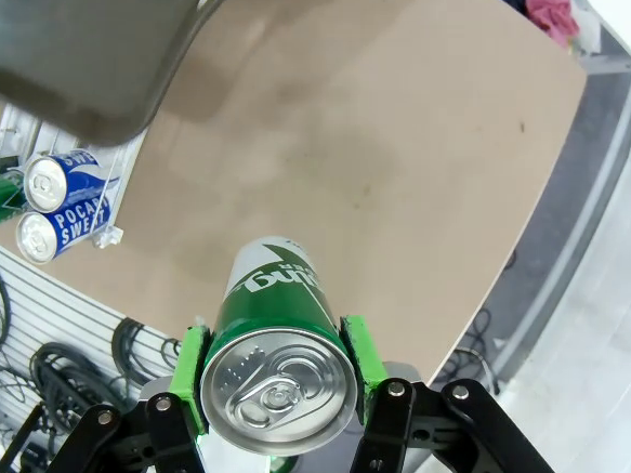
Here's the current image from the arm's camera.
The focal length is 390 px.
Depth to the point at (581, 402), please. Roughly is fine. About 117 centimeters.
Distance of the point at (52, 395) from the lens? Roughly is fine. About 63 centimeters.
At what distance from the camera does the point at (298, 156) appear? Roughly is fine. About 45 centimeters.
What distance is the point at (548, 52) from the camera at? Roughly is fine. About 43 centimeters.
